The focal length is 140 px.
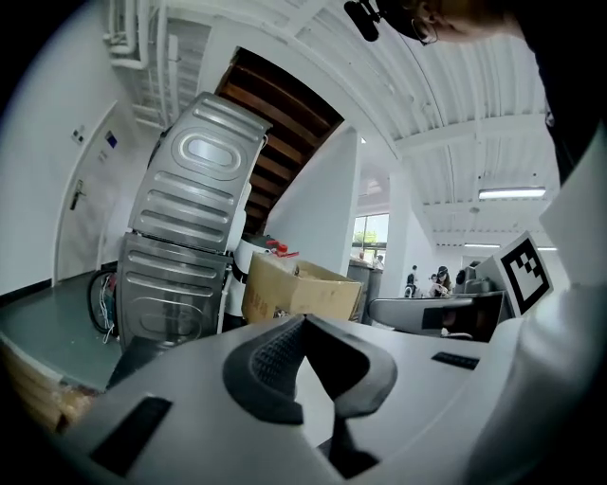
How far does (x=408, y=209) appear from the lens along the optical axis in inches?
58.96

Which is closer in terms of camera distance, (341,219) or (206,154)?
(206,154)

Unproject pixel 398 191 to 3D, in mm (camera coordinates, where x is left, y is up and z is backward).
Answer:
(-1240, 678, -1617)

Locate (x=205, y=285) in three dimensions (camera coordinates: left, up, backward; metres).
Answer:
(0.458, -0.197, -0.575)

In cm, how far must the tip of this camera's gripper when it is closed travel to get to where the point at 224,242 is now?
64.8

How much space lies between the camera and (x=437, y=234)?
3.628 metres

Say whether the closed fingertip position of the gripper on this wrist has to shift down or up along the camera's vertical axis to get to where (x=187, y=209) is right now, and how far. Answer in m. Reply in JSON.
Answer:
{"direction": "up", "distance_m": 0.202}

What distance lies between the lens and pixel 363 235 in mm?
5052

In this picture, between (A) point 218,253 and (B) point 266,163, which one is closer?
(A) point 218,253

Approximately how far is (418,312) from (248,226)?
256.3 centimetres

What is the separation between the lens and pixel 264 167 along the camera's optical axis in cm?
157.6

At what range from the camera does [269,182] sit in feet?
6.118

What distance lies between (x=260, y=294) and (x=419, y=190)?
10.076 ft

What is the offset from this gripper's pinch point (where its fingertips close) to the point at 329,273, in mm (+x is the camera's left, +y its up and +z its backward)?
(-186, -175, -955)

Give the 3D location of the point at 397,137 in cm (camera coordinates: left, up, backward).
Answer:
(-118.9, 134.4, -137.8)

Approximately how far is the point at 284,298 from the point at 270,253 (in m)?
0.339

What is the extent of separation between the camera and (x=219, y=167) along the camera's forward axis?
588 mm

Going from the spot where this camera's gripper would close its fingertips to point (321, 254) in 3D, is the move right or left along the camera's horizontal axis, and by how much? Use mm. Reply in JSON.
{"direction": "right", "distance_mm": 151}

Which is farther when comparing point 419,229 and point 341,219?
point 419,229

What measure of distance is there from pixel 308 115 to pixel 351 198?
102.5 centimetres

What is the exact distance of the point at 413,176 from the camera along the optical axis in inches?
74.85

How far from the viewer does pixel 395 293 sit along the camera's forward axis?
1.388 metres

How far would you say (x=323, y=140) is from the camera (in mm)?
1427

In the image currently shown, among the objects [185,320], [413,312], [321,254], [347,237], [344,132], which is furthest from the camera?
[344,132]

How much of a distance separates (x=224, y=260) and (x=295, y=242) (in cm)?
105.7

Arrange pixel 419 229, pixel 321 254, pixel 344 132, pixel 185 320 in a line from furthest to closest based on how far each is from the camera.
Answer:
pixel 419 229 > pixel 344 132 > pixel 321 254 > pixel 185 320

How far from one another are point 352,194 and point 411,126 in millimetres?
1260
